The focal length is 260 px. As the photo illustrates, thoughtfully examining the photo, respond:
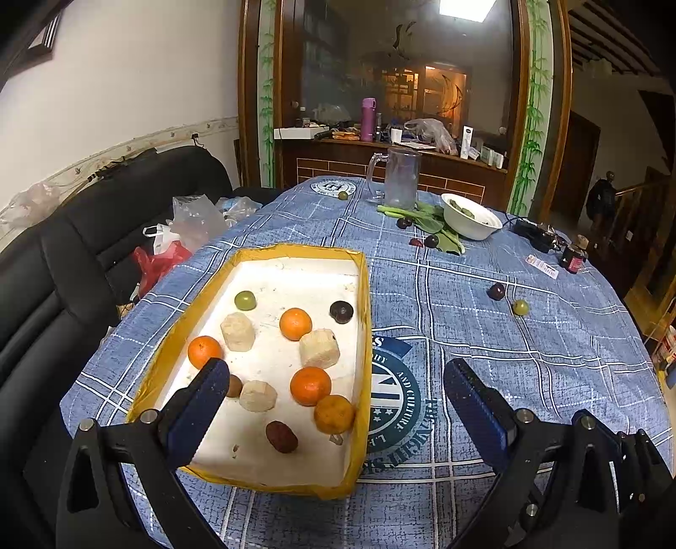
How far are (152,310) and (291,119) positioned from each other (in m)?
1.37

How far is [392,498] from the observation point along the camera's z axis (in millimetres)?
147

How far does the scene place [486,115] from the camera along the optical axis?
956mm

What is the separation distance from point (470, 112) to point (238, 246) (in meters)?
1.30

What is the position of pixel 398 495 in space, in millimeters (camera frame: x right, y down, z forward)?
(48, 165, 149)

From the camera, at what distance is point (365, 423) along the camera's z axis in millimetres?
160

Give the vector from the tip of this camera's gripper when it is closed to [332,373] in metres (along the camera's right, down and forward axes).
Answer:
(-0.004, 0.053, 0.115)

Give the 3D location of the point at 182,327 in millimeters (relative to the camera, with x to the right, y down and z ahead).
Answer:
(-163, 46, 237)

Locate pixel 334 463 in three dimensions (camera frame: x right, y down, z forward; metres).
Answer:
(-0.002, 0.142, 0.171)

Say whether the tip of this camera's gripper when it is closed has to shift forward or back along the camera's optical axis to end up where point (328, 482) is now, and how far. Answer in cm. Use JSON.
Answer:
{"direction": "forward", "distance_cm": 2.7}

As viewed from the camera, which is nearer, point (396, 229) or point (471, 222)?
point (471, 222)

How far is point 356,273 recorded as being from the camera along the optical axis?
0.36 m

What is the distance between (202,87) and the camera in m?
1.07

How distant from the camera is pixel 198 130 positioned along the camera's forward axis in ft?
3.92

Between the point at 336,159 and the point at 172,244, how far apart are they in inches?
34.75

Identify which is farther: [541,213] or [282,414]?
[541,213]

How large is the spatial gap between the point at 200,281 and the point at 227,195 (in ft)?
3.65

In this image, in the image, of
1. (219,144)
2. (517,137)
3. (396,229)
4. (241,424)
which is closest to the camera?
(241,424)

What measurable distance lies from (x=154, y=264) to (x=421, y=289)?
0.69 meters

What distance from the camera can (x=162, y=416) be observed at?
6.1 cm

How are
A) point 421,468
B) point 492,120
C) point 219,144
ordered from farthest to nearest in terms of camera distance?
point 219,144, point 492,120, point 421,468

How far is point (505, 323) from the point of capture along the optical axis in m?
0.31

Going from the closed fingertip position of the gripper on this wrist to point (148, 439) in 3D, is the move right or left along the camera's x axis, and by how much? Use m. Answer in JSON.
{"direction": "left", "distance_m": 0.054}

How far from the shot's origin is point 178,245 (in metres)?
0.67

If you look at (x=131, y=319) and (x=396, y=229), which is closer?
(x=131, y=319)

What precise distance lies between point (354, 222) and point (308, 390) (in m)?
0.38

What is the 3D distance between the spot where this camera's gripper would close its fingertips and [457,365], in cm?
6.1
